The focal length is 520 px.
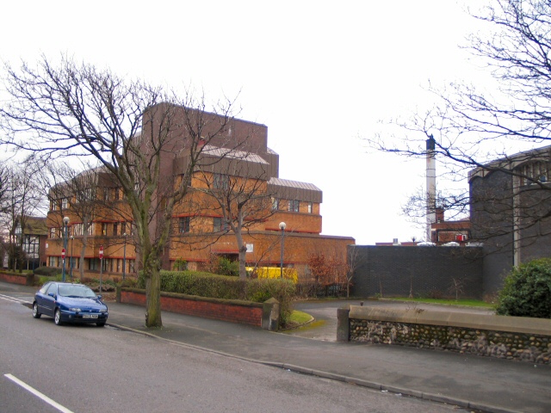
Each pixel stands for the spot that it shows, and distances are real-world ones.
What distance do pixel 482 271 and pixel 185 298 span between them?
70.2ft

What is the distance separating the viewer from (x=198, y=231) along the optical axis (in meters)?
35.9

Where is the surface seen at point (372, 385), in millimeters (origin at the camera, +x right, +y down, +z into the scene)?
(1761, 3248, 9539)

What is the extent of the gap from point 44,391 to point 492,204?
9.37 metres

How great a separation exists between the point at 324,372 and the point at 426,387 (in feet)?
6.97

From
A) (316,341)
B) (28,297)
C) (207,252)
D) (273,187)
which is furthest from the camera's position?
(273,187)

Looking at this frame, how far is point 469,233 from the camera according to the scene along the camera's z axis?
1153 centimetres

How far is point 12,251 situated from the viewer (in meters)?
53.0

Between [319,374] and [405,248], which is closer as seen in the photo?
[319,374]

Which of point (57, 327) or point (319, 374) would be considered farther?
point (57, 327)

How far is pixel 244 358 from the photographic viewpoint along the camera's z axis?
12.4m

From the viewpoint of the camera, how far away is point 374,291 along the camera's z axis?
35125 mm

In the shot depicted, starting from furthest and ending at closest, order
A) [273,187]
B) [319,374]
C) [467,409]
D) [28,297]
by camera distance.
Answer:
[273,187] > [28,297] > [319,374] > [467,409]

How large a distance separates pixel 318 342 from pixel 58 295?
31.7 feet

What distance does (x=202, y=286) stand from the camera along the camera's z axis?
2197 centimetres

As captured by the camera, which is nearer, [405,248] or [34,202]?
[405,248]

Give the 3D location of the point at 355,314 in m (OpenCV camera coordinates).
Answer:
(2.20, 2.98, 14.48)

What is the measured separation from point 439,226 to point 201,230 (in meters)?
20.6

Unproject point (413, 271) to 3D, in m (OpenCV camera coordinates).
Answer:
(9.15, 4.30, 34.75)

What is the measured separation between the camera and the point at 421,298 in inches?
1326

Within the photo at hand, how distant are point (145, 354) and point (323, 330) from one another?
711cm

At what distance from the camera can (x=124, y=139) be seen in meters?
17.8

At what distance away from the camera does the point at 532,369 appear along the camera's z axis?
10.7 meters
